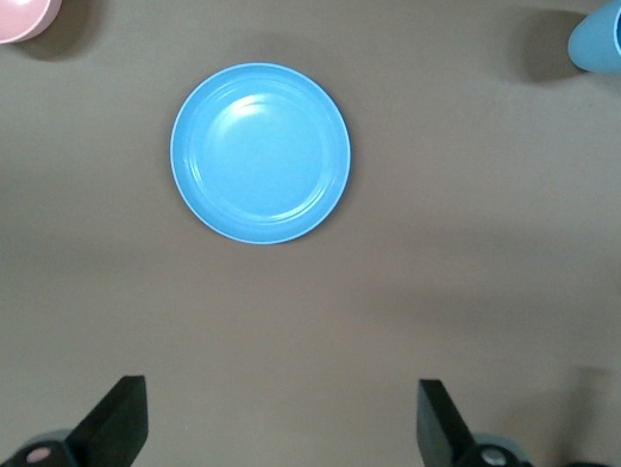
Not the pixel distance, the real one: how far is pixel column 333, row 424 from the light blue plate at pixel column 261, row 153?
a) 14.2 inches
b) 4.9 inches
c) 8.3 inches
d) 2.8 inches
a
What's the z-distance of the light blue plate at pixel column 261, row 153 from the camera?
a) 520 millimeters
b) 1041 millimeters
a
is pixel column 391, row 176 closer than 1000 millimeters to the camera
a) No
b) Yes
b
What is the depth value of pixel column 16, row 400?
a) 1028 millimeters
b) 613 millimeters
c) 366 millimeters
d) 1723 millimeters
b
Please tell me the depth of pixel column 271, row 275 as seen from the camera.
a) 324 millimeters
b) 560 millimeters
b
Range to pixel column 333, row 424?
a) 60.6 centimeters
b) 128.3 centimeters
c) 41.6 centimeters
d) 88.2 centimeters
a
